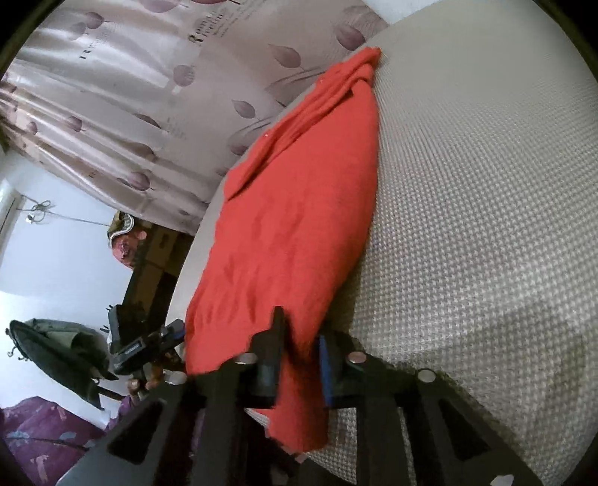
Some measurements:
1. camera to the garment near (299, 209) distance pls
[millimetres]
Somewhere near 206mm.
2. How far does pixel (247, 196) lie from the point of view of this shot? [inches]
Estimated at 14.7in.
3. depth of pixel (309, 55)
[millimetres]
It's roughly 412mm from the lens.
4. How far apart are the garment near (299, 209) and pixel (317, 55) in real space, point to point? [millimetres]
I get 467mm.
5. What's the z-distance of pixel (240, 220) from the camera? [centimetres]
34.0cm.
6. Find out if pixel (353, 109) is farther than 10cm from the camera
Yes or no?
Yes
